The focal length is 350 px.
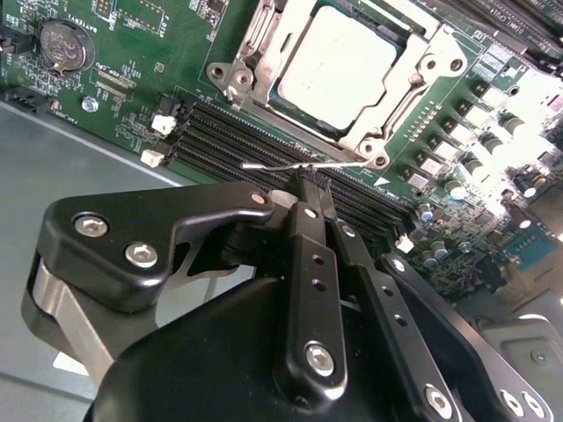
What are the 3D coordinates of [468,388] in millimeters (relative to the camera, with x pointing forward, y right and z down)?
(84, 46, 44)

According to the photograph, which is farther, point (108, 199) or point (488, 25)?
point (488, 25)

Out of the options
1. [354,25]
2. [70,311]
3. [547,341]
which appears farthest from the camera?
[547,341]

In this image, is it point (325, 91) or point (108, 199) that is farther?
point (325, 91)

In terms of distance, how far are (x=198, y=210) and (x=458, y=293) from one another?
0.21 meters

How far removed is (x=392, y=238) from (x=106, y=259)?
0.17 meters

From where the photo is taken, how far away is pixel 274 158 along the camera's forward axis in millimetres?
187

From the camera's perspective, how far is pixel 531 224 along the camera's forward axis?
20.2 cm

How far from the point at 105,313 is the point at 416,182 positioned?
0.530 ft

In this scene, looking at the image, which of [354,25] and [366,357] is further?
[354,25]

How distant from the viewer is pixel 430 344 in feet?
0.32

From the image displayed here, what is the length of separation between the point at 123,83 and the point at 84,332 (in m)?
0.14

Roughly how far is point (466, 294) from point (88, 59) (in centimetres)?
26.5

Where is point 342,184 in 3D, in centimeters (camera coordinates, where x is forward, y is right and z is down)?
(19.3, 3.4, -1.4)

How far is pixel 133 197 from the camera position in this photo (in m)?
0.09

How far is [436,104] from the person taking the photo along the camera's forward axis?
6.55 inches

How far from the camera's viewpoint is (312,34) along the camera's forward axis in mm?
145

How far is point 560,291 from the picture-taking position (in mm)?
187

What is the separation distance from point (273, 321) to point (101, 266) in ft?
0.12

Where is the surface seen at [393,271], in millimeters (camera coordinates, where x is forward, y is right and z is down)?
(113, 37, 20)

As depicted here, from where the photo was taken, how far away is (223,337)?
6.7cm

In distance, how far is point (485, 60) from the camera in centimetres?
15.4

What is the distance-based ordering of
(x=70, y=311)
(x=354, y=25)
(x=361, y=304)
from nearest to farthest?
(x=70, y=311), (x=361, y=304), (x=354, y=25)
